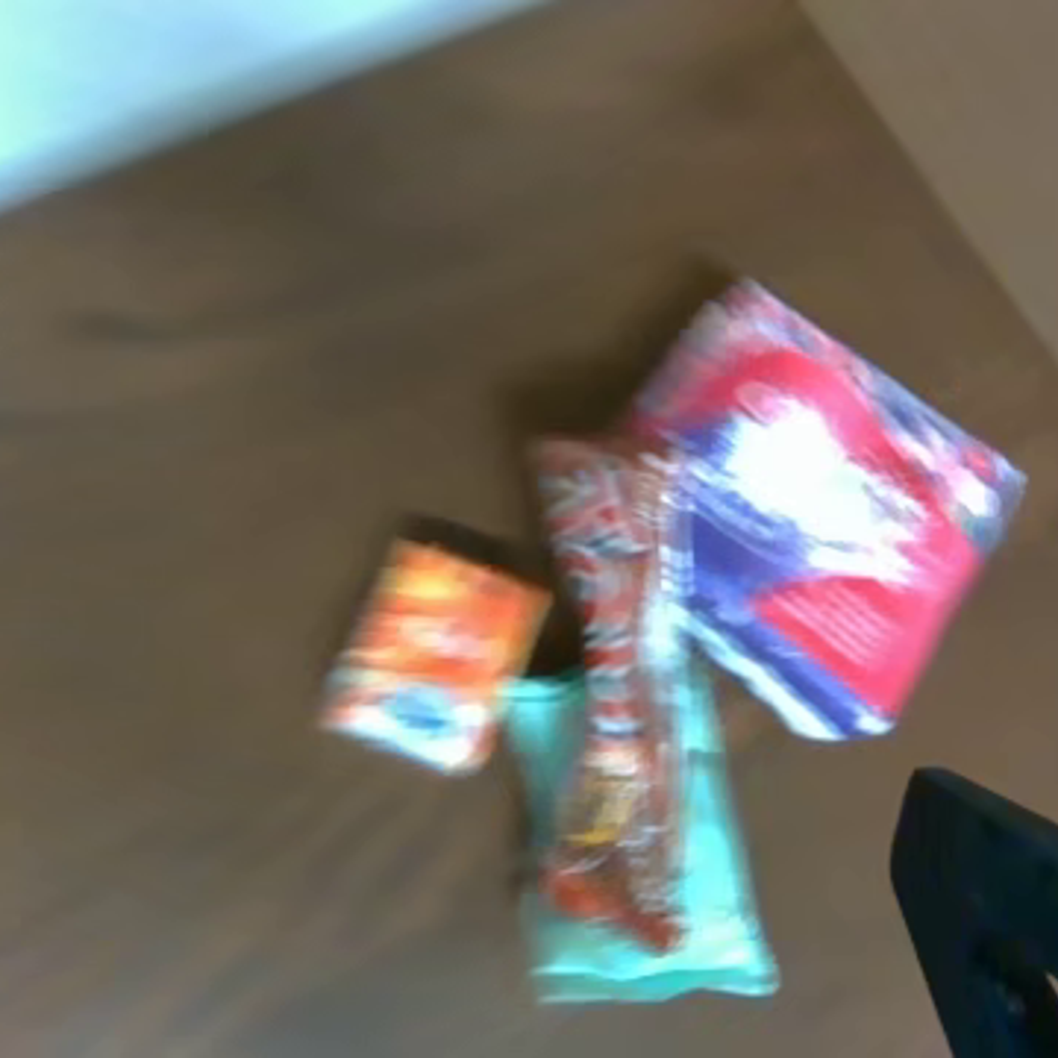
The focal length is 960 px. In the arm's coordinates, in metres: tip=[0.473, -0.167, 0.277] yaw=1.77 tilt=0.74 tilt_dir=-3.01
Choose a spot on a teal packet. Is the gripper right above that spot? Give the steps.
Teal packet: at (595, 968)
Where the gripper would land: (344, 840)
Error right in the image ≈ 0.086 m
Error up in the image ≈ -0.042 m
Image right, in the arm's axes = (cos(yaw), sin(yaw)) = (cos(1.77), sin(1.77)) = (-0.198, 0.980)
Image up, in the arm's axes = (-sin(yaw), cos(yaw)) = (-0.980, -0.198)
Move = error right × image right + error up × image up = 0.086 × (-0.198, 0.980) + (-0.042) × (-0.980, -0.198) = (0.024, 0.093) m
Target = tip + move = (0.473, -0.167) + (0.024, 0.093) = (0.497, -0.074) m
Distance to move = √(0.024² + 0.093²) = 0.096 m
Lined up (within 0.02 m)? 0.096 ≥ 0.02, so no
